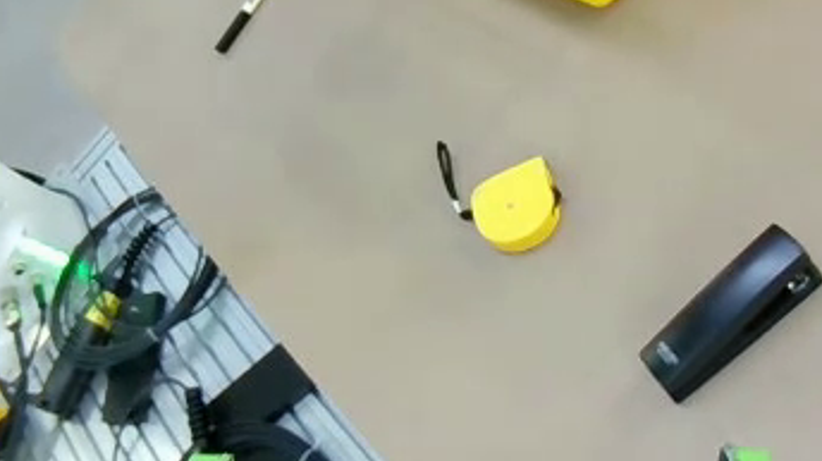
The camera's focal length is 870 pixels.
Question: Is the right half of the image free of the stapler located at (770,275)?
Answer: no

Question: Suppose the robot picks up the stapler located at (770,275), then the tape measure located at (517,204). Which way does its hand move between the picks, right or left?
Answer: left

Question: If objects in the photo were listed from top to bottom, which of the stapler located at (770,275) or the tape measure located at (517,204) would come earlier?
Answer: the tape measure

